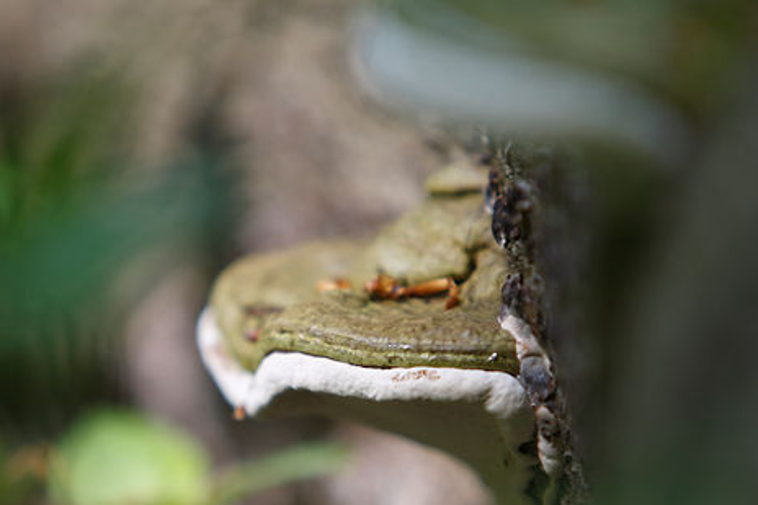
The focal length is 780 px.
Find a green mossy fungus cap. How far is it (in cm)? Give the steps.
Position in the image: (376, 324)
Edges: (219, 321), (507, 268)
Span in pixels = √((507 − 219)² + (321 − 268)²) = 293 px
Actual span ≈ 9.1 cm
Distance = focal length × actual span ÷ span in pixels = 780 × 9.1 ÷ 293 = 24.2 cm
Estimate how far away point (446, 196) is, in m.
0.263
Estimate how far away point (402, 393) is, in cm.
21.5
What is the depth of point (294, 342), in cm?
23.1
